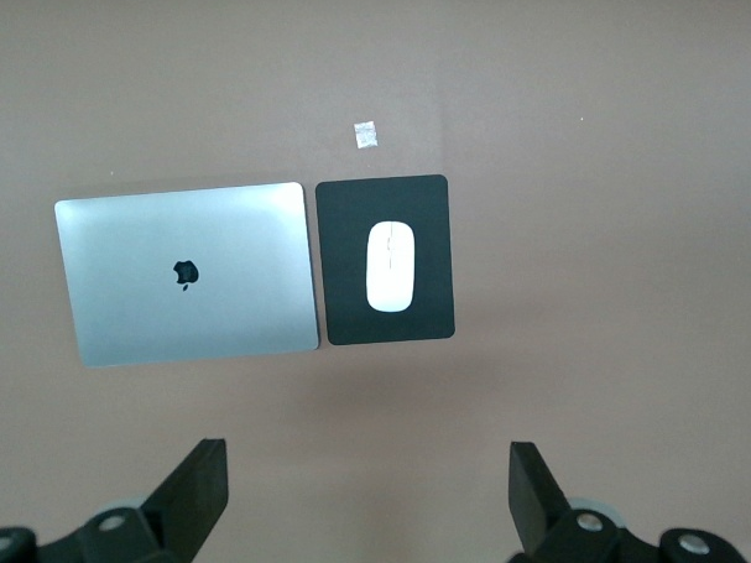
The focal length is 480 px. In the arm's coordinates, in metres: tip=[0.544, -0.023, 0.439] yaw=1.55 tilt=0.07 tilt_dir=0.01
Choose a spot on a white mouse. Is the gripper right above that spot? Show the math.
White mouse: at (391, 240)
Spot straight below the gripper: (390, 265)
Gap right in the picture: about 0.001 m
Gap up in the picture: about 0.030 m
Picture right, in the arm's axes = (cos(yaw), sin(yaw)) = (cos(1.55), sin(1.55)) = (0.021, 1.000)
Picture up, in the arm's axes = (-sin(yaw), cos(yaw)) = (-1.000, 0.021)
Move = gap right * picture right + gap up * picture up = 0.001 * (0.021, 1.000) + 0.030 * (-1.000, 0.021) = (-0.030, 0.002) m
Target = tip + move = (0.544, -0.023) + (-0.030, 0.002) = (0.514, -0.021) m
Length of the move = sqrt((-0.030)^2 + 0.002^2) = 0.030 m
Lined up (within 0.02 m)? 0.030 >= 0.02, so no
